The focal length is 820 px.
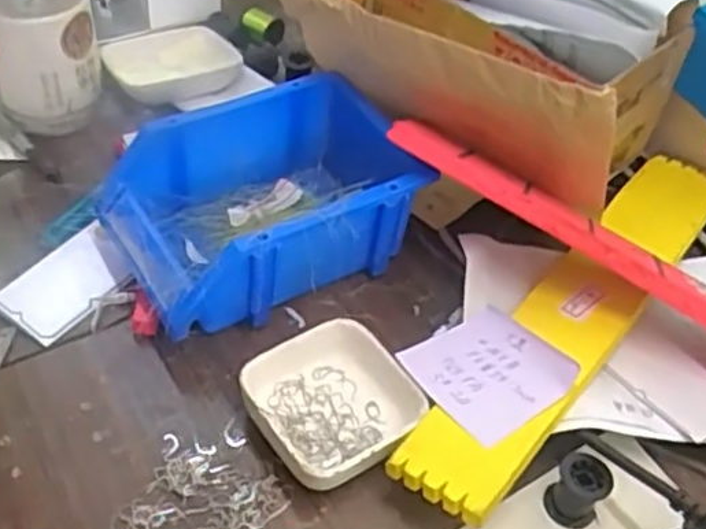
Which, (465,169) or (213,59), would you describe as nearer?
(465,169)

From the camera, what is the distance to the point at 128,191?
50.5 cm

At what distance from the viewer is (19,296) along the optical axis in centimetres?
50.2

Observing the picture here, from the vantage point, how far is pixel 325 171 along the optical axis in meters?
0.585

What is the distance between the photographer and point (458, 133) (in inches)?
20.37

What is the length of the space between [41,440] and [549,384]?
27.5cm

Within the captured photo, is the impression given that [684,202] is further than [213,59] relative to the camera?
No

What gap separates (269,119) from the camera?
538 mm

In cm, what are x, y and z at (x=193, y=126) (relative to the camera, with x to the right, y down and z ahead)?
(-10.1, -8.8, 52.0)

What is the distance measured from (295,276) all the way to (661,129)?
299 millimetres

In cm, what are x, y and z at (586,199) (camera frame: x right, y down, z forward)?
(14.1, -3.9, 50.0)

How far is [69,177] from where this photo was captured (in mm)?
605

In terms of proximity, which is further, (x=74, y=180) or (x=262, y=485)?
(x=74, y=180)

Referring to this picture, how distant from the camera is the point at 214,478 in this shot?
1.423ft

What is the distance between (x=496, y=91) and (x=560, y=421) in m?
0.183

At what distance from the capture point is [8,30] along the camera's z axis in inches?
21.83

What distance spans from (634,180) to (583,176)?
0.135m

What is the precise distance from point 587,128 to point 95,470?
31.8 cm

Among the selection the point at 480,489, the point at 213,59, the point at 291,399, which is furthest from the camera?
the point at 213,59

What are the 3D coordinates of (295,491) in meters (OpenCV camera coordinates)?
(-0.031, 0.120, 0.432)

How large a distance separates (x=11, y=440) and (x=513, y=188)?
31.3 cm

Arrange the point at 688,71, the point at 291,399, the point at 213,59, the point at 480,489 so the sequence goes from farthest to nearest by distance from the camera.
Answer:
the point at 213,59 → the point at 688,71 → the point at 291,399 → the point at 480,489

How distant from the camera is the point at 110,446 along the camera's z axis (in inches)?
17.39
